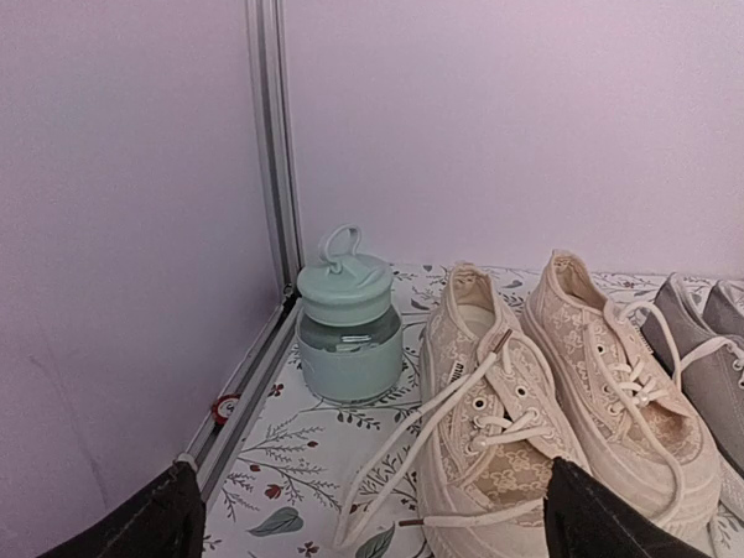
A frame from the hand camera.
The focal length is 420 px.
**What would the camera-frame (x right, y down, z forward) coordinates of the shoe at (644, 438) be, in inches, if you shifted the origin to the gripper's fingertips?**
6.3, 1.7, 4.2

